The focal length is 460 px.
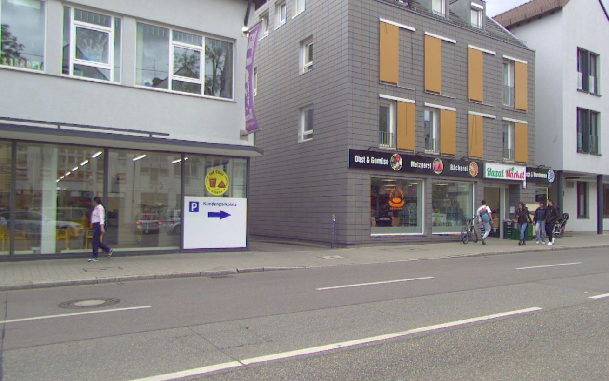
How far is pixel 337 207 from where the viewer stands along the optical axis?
1690 centimetres

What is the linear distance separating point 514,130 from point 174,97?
16.4 metres

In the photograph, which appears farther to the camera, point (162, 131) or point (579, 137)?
point (579, 137)

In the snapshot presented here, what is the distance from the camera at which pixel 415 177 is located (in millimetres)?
19293

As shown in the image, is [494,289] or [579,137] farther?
[579,137]

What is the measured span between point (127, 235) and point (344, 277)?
10447 millimetres

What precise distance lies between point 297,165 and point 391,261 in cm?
818

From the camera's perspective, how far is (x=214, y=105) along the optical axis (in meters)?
14.2

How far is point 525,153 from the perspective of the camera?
2275 centimetres

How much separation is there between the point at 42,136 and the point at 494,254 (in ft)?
43.5

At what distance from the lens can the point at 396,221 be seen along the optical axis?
19628mm

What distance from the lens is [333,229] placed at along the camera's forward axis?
17084 mm

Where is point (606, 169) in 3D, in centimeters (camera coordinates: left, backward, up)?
(-1753, -2740, 118)

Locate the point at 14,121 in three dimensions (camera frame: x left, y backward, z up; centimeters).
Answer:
(682, -1051, 156)

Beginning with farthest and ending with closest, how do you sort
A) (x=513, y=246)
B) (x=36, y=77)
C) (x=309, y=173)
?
1. (x=309, y=173)
2. (x=513, y=246)
3. (x=36, y=77)

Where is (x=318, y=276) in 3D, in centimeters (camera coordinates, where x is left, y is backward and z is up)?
(-28, -934, -169)

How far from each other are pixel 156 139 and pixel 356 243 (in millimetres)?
8099

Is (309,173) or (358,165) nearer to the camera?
(358,165)

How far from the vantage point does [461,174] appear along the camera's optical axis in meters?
20.2

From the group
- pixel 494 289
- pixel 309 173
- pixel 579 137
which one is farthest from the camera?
pixel 579 137

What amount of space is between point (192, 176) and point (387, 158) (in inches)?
302

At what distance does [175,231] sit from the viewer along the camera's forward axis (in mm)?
14085

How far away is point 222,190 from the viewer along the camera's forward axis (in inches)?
655
